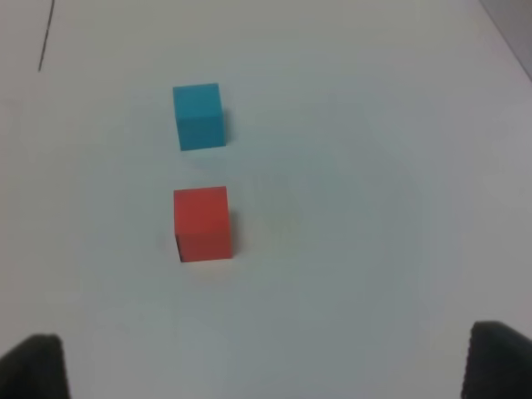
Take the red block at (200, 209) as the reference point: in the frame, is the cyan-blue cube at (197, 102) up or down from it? up
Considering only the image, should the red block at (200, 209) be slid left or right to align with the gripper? right
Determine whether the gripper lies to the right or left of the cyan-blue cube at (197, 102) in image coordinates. right
